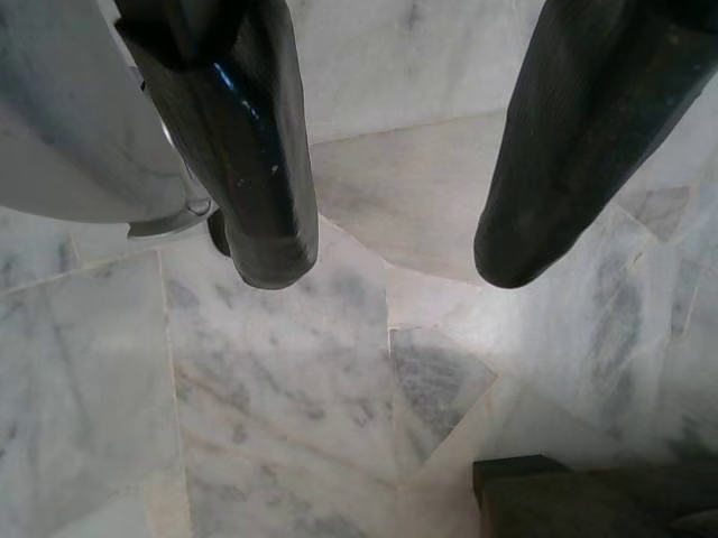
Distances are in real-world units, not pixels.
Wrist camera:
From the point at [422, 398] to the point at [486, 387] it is 10.2 centimetres.
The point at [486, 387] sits 68.2 centimetres from the camera.
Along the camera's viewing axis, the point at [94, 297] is 60.2 centimetres out.
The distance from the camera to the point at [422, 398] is 67.0 centimetres.
